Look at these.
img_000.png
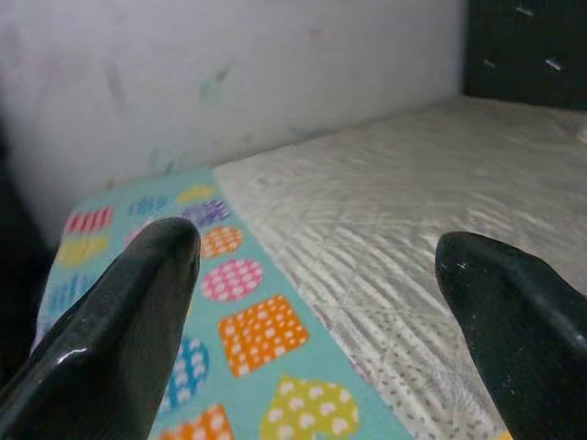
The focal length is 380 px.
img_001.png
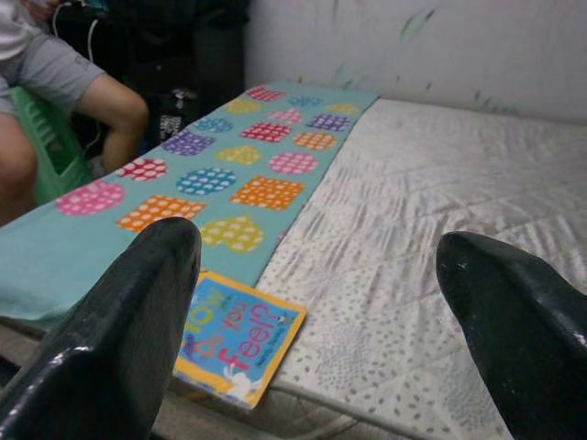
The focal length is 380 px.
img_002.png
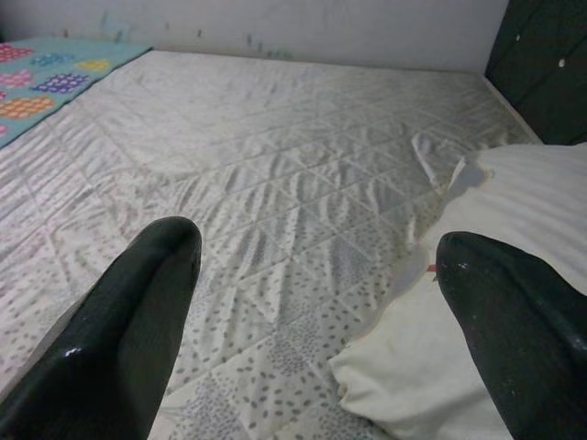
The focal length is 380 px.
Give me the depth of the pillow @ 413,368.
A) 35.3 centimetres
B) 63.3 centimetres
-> A) 35.3 centimetres
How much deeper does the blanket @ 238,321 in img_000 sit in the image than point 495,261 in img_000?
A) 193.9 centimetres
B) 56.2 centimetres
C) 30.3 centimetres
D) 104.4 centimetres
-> B) 56.2 centimetres
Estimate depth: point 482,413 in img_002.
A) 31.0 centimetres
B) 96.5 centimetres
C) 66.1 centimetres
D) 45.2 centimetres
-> A) 31.0 centimetres
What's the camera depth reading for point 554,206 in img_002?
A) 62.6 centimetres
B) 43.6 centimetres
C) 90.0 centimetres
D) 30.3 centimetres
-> B) 43.6 centimetres
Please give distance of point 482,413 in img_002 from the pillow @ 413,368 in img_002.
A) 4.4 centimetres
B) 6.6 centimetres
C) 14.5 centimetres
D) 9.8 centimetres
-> B) 6.6 centimetres
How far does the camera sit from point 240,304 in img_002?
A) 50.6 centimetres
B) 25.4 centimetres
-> A) 50.6 centimetres
